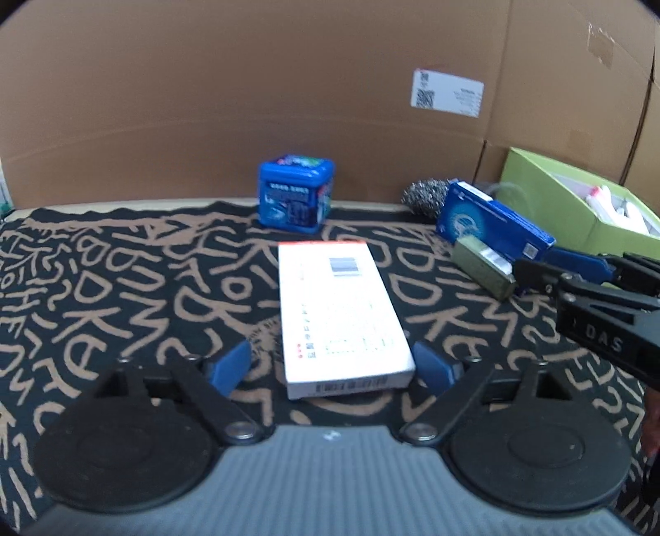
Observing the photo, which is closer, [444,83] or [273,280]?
[273,280]

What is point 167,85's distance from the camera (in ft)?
0.75

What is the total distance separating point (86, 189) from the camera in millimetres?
278

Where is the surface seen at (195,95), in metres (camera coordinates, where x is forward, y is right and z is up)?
(0.240, -0.131, 0.167)

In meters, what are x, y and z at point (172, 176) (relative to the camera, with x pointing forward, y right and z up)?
(0.290, -0.173, 0.099)

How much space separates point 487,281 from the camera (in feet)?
0.74

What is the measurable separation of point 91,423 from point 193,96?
289 mm

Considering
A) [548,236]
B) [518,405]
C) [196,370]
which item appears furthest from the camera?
[548,236]

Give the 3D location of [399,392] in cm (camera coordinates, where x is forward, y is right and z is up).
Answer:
(15.5, 3.7, -6.8)

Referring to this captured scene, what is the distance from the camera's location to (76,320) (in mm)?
157

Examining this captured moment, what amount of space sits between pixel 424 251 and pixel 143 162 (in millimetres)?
304

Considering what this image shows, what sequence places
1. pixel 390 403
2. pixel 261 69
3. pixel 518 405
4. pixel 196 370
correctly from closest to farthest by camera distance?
pixel 518 405 → pixel 196 370 → pixel 390 403 → pixel 261 69

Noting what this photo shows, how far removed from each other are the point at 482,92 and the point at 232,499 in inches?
14.23

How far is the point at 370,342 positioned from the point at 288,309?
0.04 metres

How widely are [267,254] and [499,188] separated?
0.924 ft

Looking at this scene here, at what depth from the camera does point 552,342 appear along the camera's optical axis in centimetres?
18.7

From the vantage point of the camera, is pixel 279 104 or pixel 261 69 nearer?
pixel 261 69

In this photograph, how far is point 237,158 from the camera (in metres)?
0.29

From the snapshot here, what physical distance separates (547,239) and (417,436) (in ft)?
0.69

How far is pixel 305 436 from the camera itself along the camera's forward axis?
62 mm

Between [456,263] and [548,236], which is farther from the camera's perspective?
[456,263]

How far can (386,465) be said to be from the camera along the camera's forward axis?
0.168 feet

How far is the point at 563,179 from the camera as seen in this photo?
1.016 ft
